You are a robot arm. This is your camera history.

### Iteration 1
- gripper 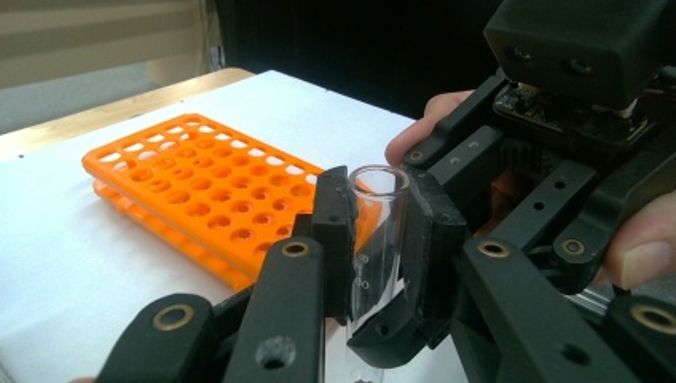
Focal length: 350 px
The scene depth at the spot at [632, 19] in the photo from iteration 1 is 9 cm.

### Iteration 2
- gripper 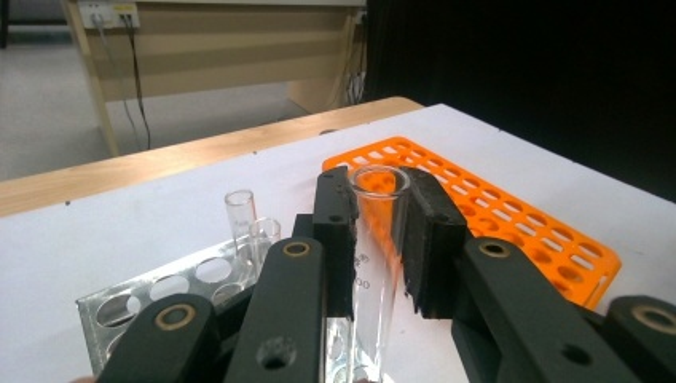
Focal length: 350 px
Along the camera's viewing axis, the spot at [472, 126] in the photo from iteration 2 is 58 cm out.
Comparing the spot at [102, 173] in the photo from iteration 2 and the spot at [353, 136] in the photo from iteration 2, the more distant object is the spot at [353, 136] in the photo from iteration 2.
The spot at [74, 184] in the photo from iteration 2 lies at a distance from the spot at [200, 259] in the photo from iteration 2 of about 29 cm.
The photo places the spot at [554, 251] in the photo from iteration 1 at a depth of 9 cm.
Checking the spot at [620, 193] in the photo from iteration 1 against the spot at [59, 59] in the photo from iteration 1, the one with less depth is the spot at [620, 193] in the photo from iteration 1.
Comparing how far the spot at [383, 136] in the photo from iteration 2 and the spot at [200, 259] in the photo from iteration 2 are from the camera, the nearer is the spot at [200, 259] in the photo from iteration 2.
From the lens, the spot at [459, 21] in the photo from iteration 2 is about 125 cm away.
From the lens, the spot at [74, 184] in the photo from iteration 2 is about 38 cm away.
